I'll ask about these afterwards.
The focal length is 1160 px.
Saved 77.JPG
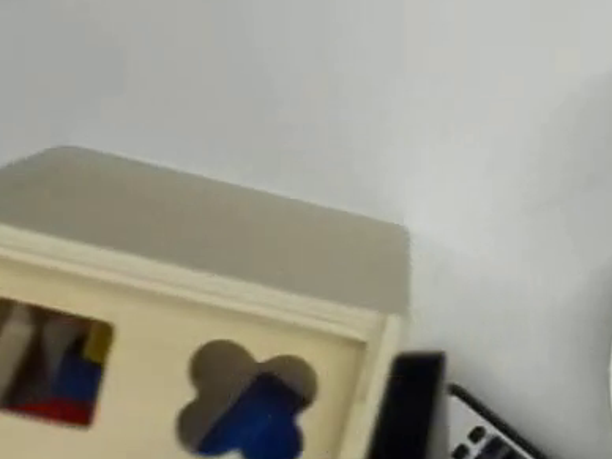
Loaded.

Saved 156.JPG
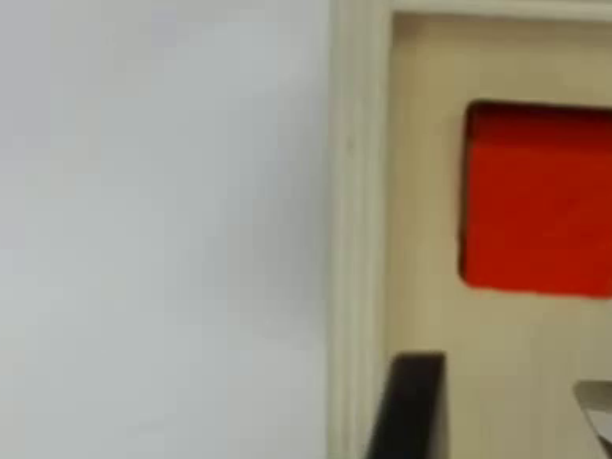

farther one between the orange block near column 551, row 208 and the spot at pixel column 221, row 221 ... the spot at pixel column 221, row 221
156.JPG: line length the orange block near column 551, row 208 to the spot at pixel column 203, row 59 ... 16.4 centimeters
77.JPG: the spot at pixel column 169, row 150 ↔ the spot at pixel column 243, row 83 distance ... 4.0 centimeters
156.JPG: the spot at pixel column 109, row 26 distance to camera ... 34.1 centimeters
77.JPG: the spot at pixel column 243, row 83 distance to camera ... 47.0 centimeters
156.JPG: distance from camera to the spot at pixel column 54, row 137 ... 35.3 centimeters
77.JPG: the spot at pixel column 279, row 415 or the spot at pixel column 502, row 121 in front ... the spot at pixel column 279, row 415
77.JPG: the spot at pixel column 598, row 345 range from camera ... 48.0 centimeters
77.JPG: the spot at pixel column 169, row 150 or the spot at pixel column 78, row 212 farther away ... the spot at pixel column 169, row 150
